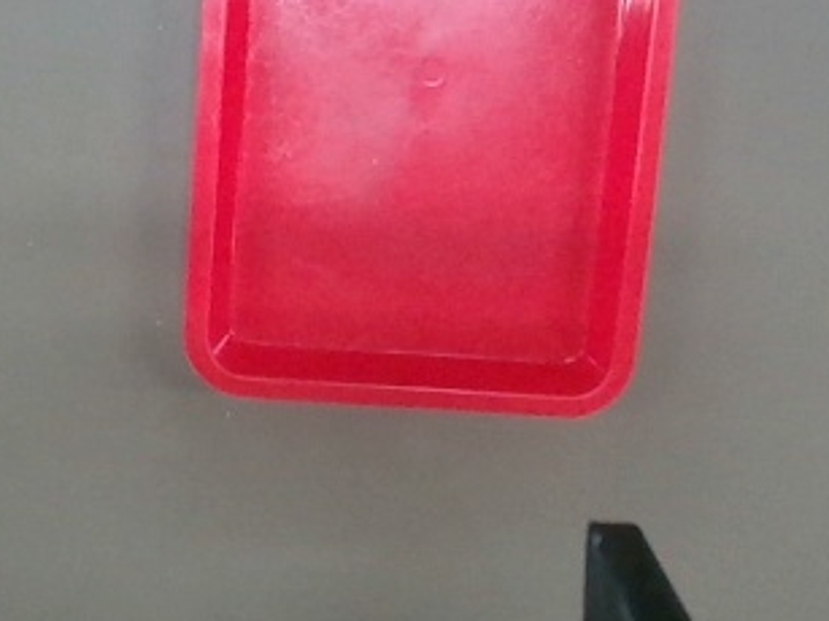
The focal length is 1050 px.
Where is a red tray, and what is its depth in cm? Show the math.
Pixel: (438, 12)
Endpoints: (200, 97), (661, 135)
Apparent size = √((661 - 200)² + (135 - 97)²) = 463 px
Actual size ≈ 26.0 cm
Distance from the camera = focal length × actual size / apparent size = 1050 × 26.0 / 463 = 59.0 cm
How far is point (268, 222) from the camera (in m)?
0.623
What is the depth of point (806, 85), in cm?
62.2
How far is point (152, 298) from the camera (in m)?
0.631
